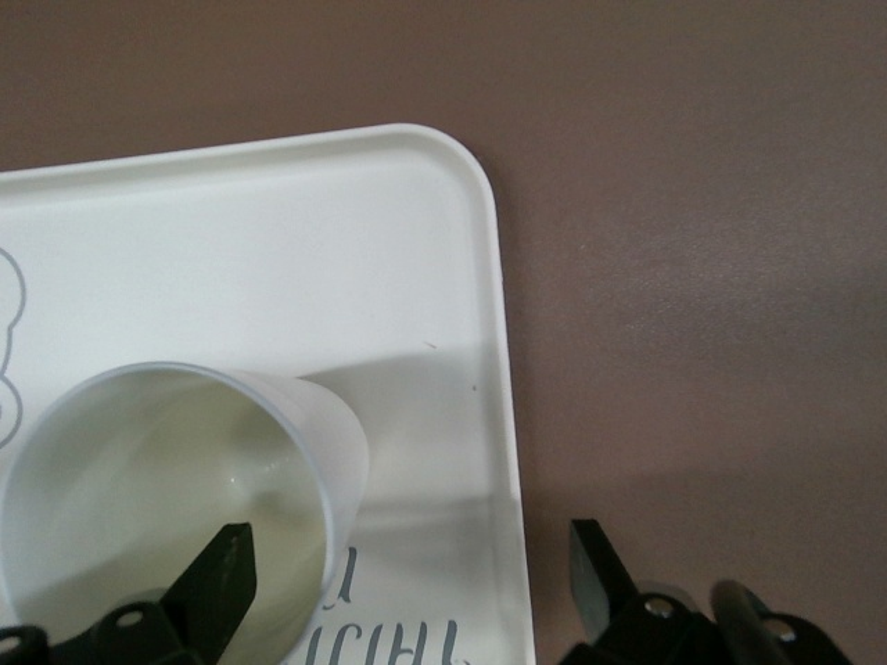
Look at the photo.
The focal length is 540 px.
<question>How much do the fingers need to go left or right to get in line with the cup in meters? No need to be exact. Digits only. Use signs: + is right.</question>
<answer>-0.08</answer>
<question>How far left/right, up/down and in/out from the fingertips is the tray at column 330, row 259 in meters? No need to be exact. Digits only. Count right and down and forward as positive.</question>
<answer>(-0.03, -0.08, 0.04)</answer>
